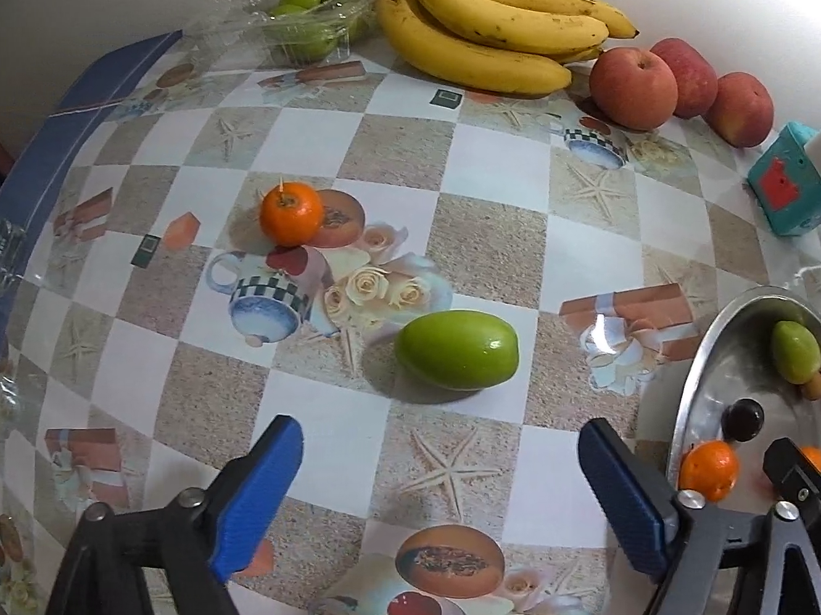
The real width of the green fruit at pixel (462, 350) is roughly 1.4 inches.
Judging from the image, the green fruit at pixel (462, 350) is about 2.2 inches long.
Taking depth into account, the green fruit at pixel (462, 350) and the tangerine at pixel (709, 470) are 5.8 inches apart.
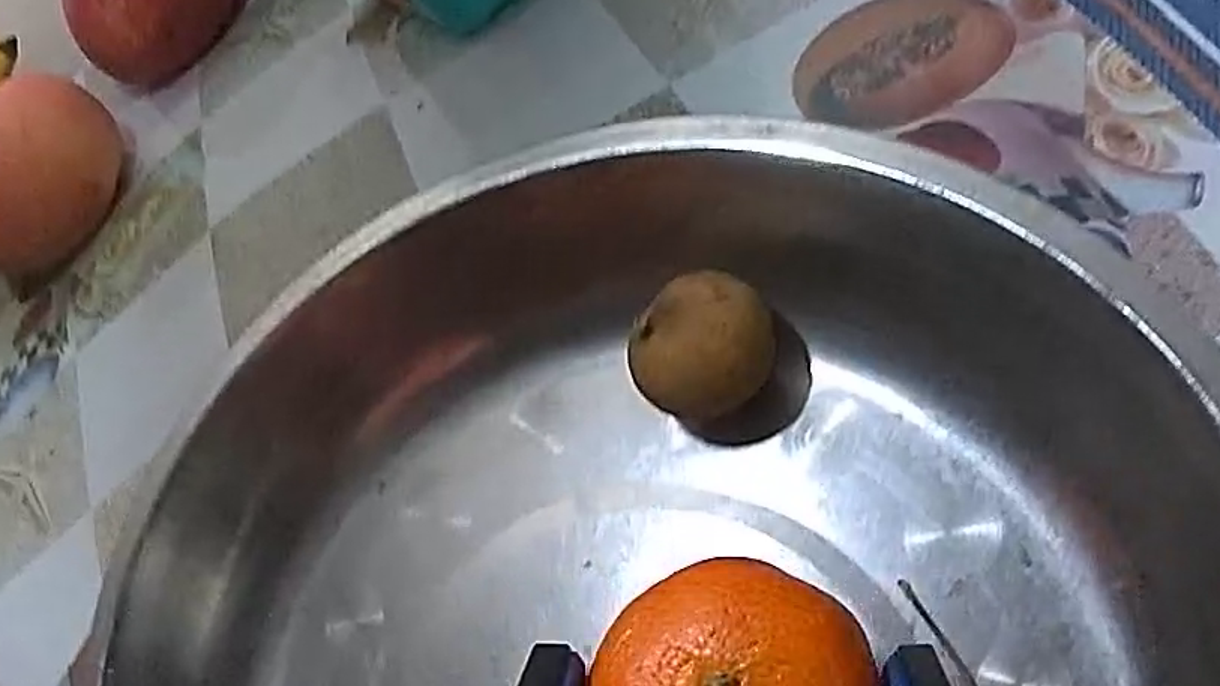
The real width of the brown fruit at pixel (707, 341) is roughly 1.0 inches.
Taking depth into account, the steel bowl at pixel (423, 476) and the brown fruit at pixel (707, 341) are 2.9 inches apart.
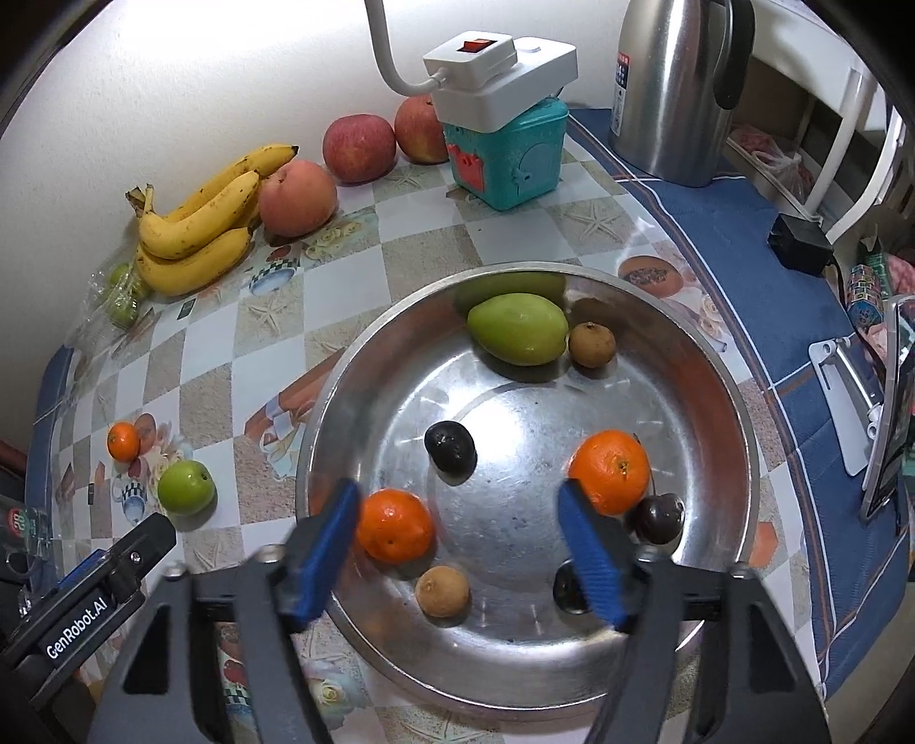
Taking depth into account, the green fruit at pixel (522, 329) and the metal basin at pixel (519, 660) are 6.7 inches apart.
